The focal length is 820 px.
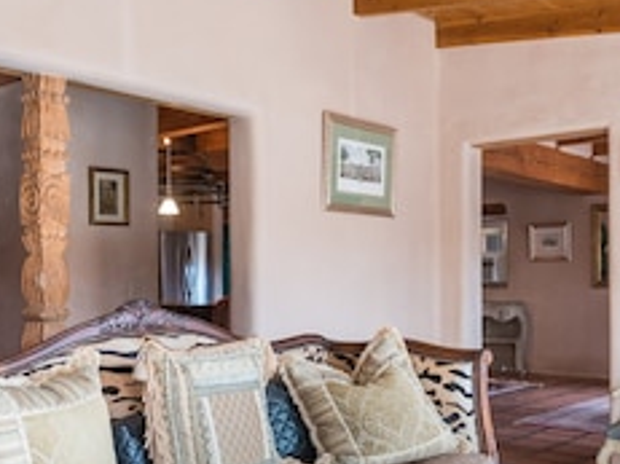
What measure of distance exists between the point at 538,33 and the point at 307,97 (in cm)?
157

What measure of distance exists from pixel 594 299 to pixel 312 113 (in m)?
5.84

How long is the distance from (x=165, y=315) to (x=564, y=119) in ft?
9.72

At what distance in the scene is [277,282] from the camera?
406 cm

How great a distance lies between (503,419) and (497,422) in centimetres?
9

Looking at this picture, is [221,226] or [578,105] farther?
[221,226]

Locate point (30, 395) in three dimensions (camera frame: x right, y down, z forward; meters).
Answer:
(-0.70, 0.42, 2.01)

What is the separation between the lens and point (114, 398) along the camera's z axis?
2672 mm

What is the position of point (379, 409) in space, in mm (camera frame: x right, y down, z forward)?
(252, 653, 2964)

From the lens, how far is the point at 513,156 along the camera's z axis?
7.34 metres

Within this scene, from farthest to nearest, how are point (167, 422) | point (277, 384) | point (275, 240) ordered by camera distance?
point (275, 240) > point (277, 384) > point (167, 422)

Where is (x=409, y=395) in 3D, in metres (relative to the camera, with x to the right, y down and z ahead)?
(0.37, 0.62, 3.06)

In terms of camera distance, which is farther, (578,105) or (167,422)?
(578,105)

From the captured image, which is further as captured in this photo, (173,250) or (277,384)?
(173,250)

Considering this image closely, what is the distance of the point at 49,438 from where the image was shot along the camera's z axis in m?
1.95

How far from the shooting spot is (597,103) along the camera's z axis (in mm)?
4819

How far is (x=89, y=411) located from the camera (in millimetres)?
2112

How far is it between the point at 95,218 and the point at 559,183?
15.4 ft

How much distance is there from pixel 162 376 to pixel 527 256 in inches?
305

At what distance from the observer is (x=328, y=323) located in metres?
4.36

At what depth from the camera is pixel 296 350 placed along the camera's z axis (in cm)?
351

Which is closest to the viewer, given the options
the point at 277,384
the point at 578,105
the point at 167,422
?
the point at 167,422

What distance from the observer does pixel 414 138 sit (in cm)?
510
